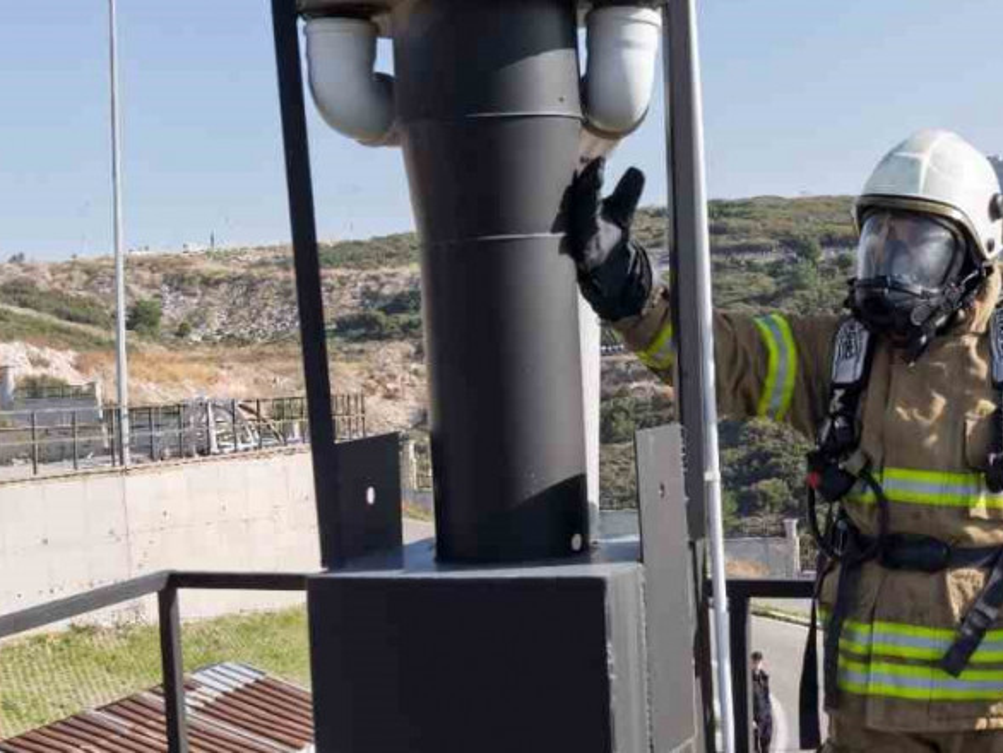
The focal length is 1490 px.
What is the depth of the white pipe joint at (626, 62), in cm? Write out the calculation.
Endpoints: (624, 5), (618, 137)
Actual size ≈ 26.4 cm
Size in pixels = sqrt((624 - 618)^2 + (137 - 5)^2) = 132 px
Distance from the camera = focal length * actual size / size in pixels = 1490 * 26.4 / 132 = 298.0 cm
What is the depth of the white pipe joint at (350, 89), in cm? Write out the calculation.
Endpoints: (346, 16), (357, 142)
Actual size ≈ 25.3 cm
Size in pixels = sqrt((357 - 346)^2 + (142 - 16)^2) = 126 px
Distance from the camera = focal length * actual size / size in pixels = 1490 * 25.3 / 126 = 299.2 cm
